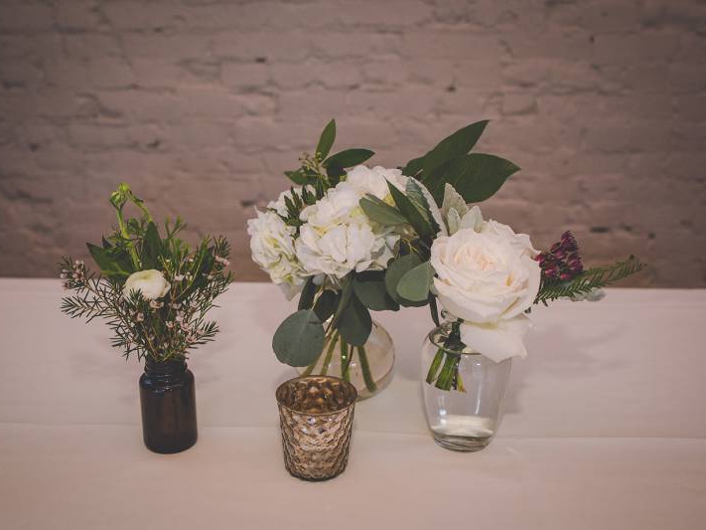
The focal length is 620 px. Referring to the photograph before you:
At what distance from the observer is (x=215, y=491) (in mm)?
672

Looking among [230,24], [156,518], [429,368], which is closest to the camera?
[156,518]

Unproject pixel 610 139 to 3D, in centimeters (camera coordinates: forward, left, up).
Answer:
(213, -88, 43)

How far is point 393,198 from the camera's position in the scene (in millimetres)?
658

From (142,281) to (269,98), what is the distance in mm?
1557

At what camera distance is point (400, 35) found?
2.05 meters

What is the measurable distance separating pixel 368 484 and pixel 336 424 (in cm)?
8

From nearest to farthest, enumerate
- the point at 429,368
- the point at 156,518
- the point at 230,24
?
the point at 156,518 → the point at 429,368 → the point at 230,24

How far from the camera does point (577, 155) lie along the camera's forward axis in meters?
2.15

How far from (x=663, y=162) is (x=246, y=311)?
5.49 ft

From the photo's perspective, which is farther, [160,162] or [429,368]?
[160,162]

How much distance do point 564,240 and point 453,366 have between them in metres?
0.19

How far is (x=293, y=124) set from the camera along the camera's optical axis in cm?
212

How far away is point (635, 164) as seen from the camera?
7.07ft

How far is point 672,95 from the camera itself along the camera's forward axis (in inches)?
82.4

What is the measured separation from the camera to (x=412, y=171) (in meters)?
0.76

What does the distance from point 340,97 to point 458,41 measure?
428 millimetres

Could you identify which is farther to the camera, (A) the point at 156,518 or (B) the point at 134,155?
(B) the point at 134,155

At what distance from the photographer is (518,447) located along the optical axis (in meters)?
0.76

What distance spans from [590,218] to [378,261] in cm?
172

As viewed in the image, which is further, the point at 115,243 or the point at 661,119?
the point at 661,119

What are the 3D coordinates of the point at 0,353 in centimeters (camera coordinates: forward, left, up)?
(97, 56, -14)

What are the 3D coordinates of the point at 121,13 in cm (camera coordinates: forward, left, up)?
(205, 77, 84)
